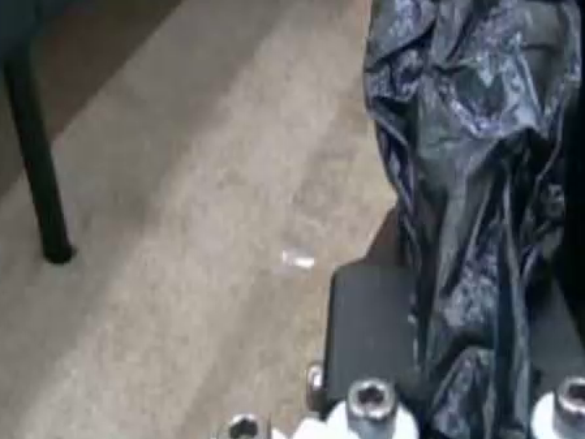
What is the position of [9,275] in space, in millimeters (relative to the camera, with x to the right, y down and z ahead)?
(-271, 42, 656)

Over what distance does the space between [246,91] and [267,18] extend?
0.576ft

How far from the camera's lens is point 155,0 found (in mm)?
1032

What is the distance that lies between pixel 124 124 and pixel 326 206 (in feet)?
0.889

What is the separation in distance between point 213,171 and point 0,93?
296 millimetres

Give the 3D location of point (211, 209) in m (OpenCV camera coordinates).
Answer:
(-0.086, -0.008, 0.723)

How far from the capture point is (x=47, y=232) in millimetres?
657

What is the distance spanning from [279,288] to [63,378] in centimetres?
20.5

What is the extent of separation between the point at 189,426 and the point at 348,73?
0.498 m

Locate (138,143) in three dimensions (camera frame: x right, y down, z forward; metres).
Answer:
(-0.180, -0.067, 0.796)

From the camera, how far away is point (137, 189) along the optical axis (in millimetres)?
743

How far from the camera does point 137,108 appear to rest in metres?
0.844

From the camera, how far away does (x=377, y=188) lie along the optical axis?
0.758 meters

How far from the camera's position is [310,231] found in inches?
27.75

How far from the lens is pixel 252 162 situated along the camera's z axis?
781mm

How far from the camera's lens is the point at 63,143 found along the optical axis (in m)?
0.792

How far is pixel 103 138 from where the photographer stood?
2.630ft
